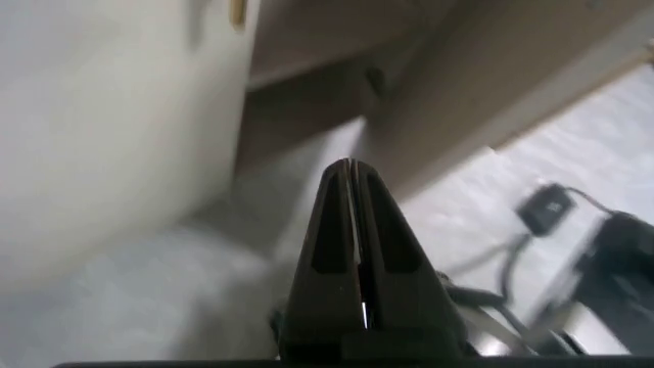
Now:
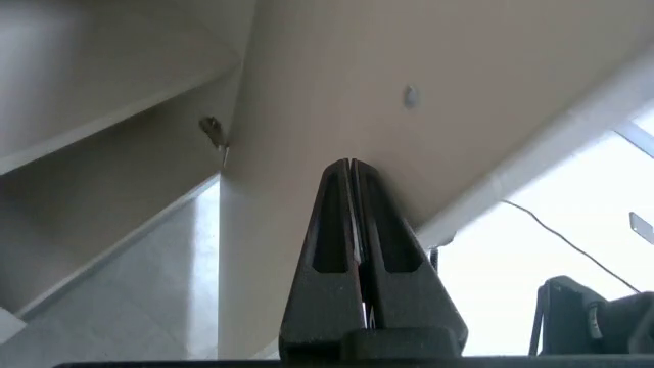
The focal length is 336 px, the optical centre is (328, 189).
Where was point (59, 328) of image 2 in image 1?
[233, 207]
